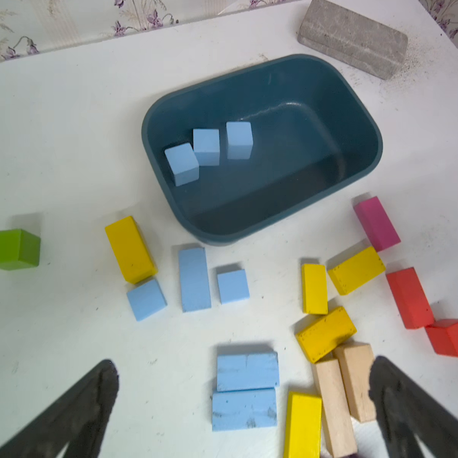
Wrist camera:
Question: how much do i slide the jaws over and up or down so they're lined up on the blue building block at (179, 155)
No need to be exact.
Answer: 73 mm to the left, 24 mm up

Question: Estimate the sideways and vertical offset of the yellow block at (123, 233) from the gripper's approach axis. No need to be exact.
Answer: 121 mm to the left, 34 mm down

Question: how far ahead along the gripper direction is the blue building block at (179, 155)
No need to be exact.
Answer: around 225 mm

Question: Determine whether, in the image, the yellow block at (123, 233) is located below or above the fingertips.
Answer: above

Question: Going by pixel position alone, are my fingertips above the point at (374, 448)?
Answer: yes

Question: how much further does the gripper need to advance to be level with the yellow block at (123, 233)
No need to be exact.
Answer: around 164 mm

